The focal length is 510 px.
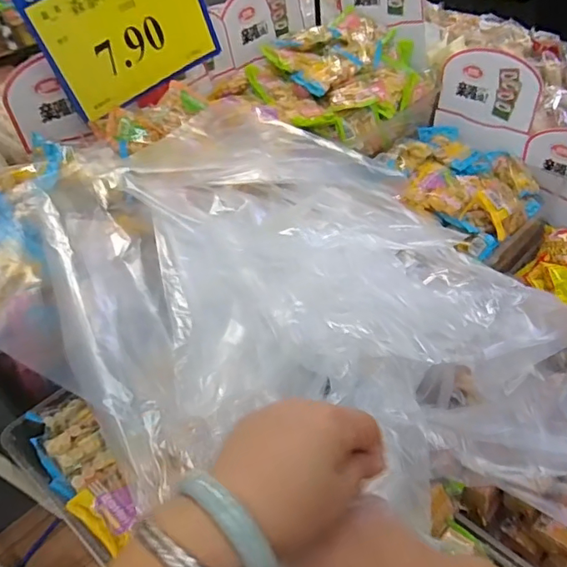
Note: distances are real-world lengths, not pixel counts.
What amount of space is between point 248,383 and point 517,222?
522 millimetres

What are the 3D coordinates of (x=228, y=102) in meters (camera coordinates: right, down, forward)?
(-0.086, -0.301, 0.882)

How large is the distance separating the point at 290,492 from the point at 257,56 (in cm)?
100.5

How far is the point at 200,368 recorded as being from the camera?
54.1 centimetres

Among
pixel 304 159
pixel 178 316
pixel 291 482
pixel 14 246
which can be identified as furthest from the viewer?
pixel 304 159

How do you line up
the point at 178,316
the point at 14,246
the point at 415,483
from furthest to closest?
the point at 14,246, the point at 178,316, the point at 415,483

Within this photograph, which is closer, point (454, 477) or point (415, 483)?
point (415, 483)

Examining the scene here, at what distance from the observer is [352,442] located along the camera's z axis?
259 millimetres

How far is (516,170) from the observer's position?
88.7cm

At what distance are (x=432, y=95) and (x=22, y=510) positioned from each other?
994mm

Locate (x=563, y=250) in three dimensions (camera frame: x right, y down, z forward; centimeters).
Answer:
(50.2, -5.9, 86.9)

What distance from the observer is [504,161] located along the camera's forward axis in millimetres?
898

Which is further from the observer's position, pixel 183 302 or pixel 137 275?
pixel 137 275

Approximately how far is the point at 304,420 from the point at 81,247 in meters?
0.471

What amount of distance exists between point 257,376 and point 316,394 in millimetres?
69

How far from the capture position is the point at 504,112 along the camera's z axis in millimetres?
951

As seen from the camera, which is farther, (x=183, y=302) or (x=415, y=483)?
(x=183, y=302)

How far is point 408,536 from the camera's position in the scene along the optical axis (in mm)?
274

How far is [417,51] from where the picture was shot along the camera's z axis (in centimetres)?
102.5

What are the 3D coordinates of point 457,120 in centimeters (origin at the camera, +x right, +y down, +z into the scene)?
(36.4, -33.6, 103.7)

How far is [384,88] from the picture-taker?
3.263 ft

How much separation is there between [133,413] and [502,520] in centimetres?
43.6

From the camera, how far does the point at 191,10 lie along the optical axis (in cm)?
90.8
